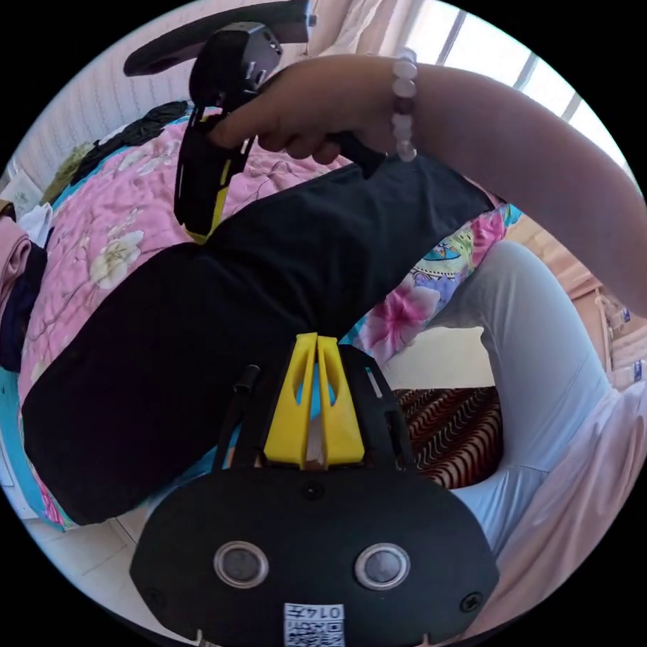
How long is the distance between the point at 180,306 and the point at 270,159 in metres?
0.26

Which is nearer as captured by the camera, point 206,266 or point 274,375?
point 274,375

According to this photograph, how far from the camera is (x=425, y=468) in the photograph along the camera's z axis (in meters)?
0.22

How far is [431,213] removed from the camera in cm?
23.0

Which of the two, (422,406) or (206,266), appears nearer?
(206,266)

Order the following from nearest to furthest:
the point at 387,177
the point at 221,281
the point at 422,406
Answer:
the point at 221,281 → the point at 387,177 → the point at 422,406

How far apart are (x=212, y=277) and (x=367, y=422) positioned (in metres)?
0.16

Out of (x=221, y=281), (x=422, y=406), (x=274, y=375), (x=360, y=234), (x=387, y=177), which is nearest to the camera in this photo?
(x=274, y=375)

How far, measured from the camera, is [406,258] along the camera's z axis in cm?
20.0

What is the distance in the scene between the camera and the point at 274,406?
0.07 m

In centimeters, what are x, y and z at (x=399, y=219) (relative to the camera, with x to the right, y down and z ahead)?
(9.2, -12.7, 21.4)

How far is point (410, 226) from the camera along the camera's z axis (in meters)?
0.21

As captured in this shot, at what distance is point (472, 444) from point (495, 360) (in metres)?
0.14

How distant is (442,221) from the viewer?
0.767ft

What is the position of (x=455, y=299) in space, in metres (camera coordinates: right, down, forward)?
(0.269, -0.052, 0.353)

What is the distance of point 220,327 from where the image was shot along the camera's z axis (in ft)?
0.46

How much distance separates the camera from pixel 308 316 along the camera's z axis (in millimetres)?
166

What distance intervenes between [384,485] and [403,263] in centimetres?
20.1

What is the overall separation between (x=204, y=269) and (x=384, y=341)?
0.645ft

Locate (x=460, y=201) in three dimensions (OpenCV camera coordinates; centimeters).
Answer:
(24.6, -22.4, 27.0)

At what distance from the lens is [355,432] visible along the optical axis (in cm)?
6.5

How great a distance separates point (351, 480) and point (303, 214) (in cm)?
21.2

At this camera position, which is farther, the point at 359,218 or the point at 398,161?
the point at 398,161
